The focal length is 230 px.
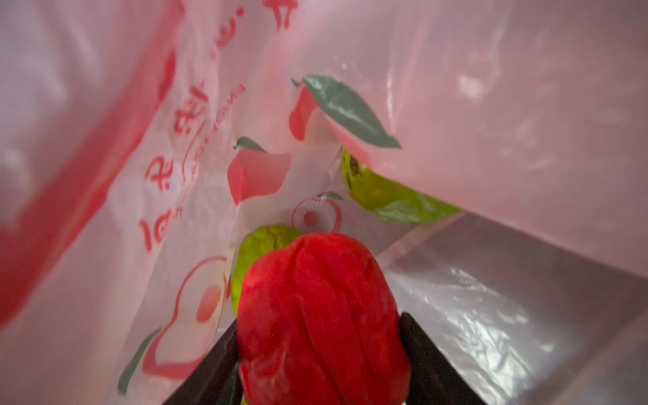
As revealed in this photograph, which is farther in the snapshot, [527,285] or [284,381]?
[527,285]

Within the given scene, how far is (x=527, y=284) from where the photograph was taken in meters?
0.12

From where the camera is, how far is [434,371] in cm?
5.9

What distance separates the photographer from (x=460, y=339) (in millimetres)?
137

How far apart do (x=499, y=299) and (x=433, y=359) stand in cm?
9.9

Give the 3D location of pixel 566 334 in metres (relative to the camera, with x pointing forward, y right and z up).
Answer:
(0.113, 0.122, -0.064)

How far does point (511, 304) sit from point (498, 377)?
0.04 meters

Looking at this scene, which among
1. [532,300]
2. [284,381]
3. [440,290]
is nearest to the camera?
[284,381]

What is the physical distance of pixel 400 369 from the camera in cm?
6.7

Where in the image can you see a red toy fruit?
[316,287]

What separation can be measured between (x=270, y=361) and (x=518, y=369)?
0.14 m

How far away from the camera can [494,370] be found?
0.414 feet

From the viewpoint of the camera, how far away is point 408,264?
0.525 feet

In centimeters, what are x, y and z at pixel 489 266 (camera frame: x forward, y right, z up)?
(13.3, 10.0, -3.8)

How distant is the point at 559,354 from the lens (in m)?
0.11

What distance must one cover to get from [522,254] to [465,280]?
1.28 inches

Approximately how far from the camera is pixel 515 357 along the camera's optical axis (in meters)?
0.12

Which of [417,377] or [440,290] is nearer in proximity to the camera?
[417,377]
